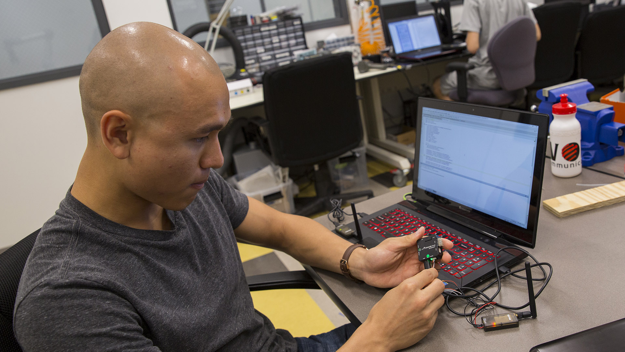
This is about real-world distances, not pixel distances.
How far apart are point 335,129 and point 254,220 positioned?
138cm

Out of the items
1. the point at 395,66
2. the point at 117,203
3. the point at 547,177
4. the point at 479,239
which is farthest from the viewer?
the point at 395,66

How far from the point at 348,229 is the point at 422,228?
27 centimetres

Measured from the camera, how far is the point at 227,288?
0.83 m

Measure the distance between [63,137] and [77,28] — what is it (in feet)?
2.46

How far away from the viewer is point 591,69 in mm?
3145

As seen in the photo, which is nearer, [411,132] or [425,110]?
[425,110]

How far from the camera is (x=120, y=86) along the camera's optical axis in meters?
0.62

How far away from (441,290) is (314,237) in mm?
354

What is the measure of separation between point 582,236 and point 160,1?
2.93m

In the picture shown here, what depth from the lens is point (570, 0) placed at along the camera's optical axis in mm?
3025

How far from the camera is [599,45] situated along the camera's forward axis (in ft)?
10.0

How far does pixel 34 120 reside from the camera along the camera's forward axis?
2730 millimetres

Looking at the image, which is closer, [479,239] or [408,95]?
[479,239]

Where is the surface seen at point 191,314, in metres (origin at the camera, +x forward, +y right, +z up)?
(0.73, -0.21, -0.24)

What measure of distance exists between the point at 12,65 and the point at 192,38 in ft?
3.82

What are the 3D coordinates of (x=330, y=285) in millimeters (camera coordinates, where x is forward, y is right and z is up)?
(883, 37, -231)

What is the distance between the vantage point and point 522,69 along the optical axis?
2615mm

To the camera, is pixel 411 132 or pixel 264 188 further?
pixel 411 132

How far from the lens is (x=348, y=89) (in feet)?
7.52

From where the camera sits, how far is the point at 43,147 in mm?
2768

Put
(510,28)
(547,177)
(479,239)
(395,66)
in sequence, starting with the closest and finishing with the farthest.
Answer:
(479,239)
(547,177)
(510,28)
(395,66)

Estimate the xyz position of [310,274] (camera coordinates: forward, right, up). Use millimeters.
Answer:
(1000, -5, -235)
